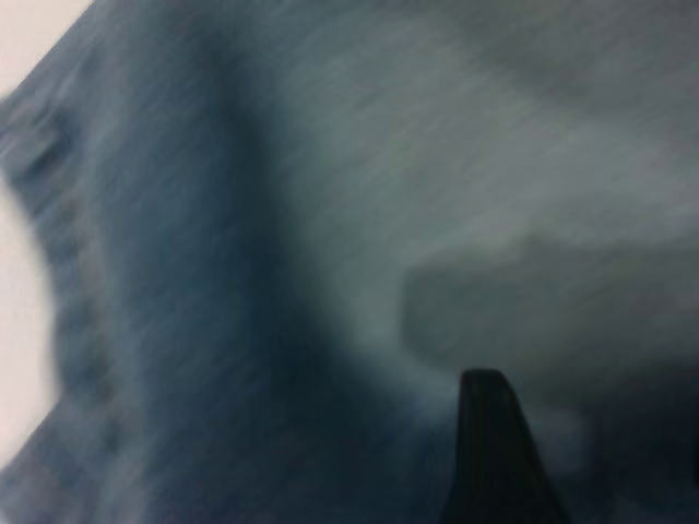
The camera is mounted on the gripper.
Which is farther from the spot the photo was taken from, point (551,403) or point (39,341)? Answer: point (39,341)
Please give distance of point (9,32) from point (541,500). (in cm) Digits only. Answer: 21
Give the depth of point (506,392) relative to the camera. (in cm) Digits only. Answer: 11
